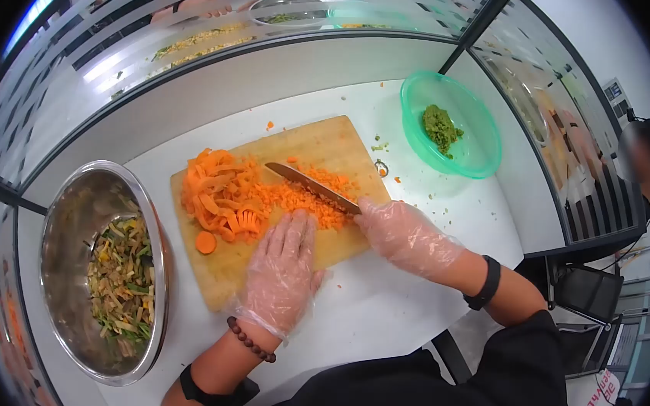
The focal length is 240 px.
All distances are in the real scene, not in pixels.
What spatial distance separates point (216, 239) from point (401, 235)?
0.244 metres

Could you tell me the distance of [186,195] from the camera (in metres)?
0.282

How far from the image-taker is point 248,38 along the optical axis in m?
0.437

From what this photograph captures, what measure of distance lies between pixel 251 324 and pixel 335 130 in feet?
1.009

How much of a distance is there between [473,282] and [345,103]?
0.367 metres

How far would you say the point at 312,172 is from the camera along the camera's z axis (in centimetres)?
35.1

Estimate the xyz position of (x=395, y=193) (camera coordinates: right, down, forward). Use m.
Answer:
(0.118, -0.017, 0.386)

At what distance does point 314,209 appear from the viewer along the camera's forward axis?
1.068 feet

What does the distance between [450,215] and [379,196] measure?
0.511 ft

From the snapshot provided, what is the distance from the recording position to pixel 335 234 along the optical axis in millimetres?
330

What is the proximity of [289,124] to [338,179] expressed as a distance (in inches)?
5.35

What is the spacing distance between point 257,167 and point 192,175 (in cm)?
10.0

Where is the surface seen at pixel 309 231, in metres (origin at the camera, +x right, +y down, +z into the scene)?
(-0.020, 0.037, 0.305)

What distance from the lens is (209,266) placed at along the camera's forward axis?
0.955 feet

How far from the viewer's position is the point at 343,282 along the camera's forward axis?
0.330 meters

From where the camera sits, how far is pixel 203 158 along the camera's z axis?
0.970 feet

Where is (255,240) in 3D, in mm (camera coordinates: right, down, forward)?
(-95, 51, 310)

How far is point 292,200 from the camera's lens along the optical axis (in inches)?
12.88
